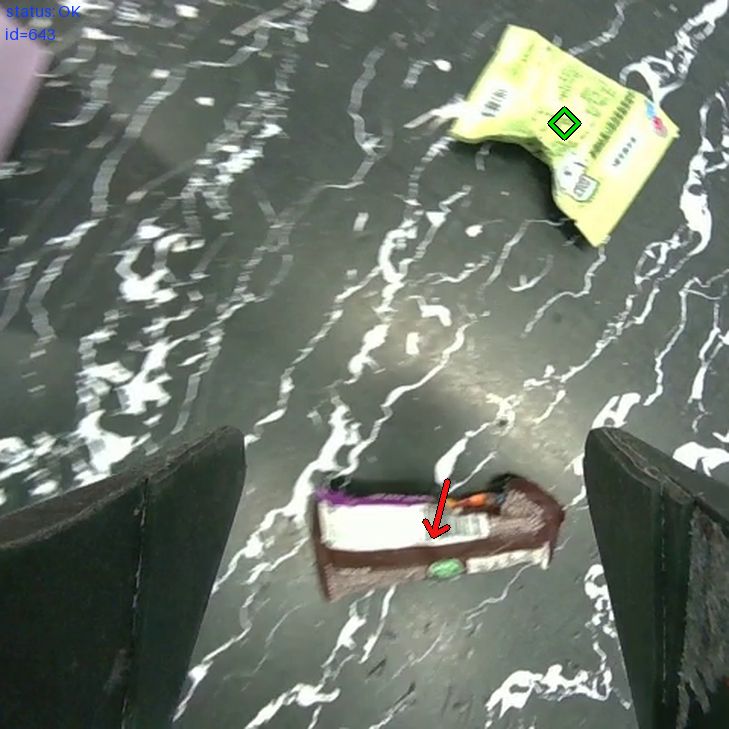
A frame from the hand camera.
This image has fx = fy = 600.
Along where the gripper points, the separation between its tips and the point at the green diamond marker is 198 mm.
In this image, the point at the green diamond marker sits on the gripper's right.
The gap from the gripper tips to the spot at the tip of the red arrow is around 143 mm.
